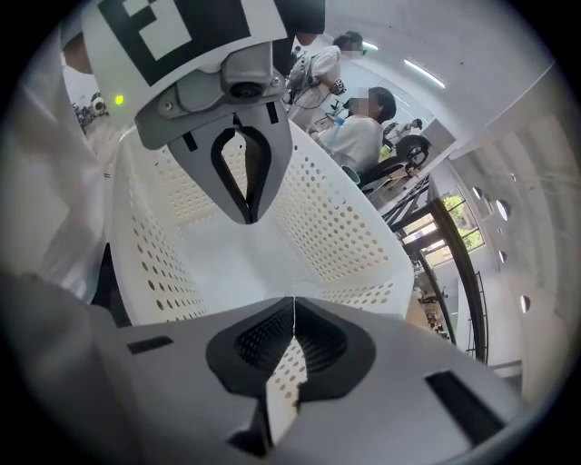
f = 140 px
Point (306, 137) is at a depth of 7.8 in.
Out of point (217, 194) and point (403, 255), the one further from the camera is point (403, 255).
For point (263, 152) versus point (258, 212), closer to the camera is point (263, 152).
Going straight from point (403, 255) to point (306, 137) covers 9.2 in.
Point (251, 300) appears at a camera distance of 10.9 in.
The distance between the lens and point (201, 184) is 3.9 in.
